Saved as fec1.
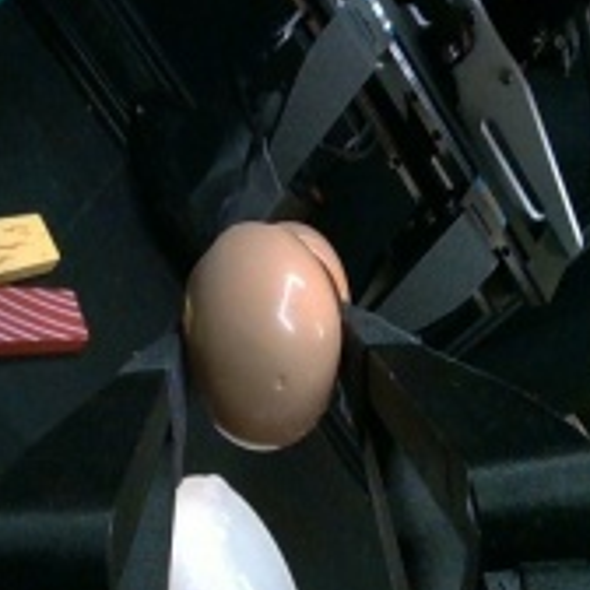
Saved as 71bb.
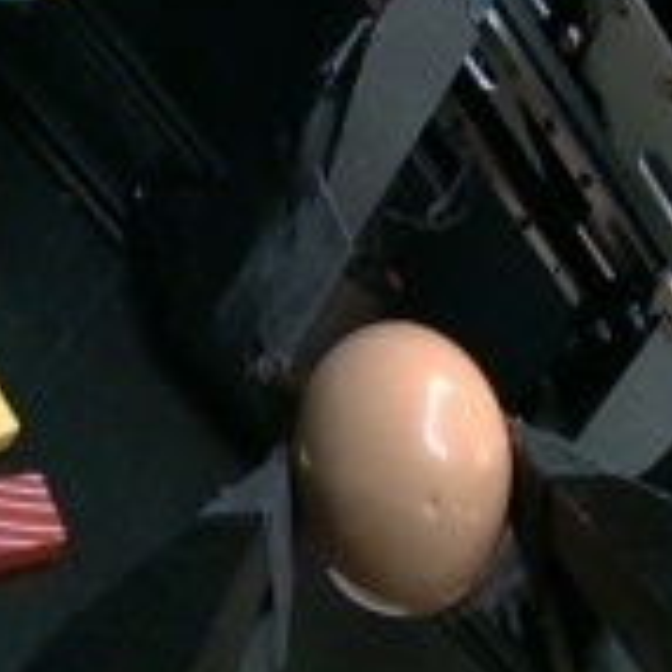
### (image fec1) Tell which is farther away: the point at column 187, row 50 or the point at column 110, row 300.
the point at column 187, row 50

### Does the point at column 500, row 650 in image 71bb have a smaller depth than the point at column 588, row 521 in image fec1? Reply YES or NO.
NO

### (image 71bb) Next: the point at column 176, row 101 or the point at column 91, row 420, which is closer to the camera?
the point at column 91, row 420

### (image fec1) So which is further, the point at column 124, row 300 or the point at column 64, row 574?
the point at column 124, row 300

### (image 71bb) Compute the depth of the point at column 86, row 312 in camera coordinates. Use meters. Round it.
0.42m

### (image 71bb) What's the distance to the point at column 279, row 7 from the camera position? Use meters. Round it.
0.59m

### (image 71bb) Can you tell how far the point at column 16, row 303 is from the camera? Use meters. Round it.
0.38m

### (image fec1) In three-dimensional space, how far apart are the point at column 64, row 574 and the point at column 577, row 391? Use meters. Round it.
0.72m

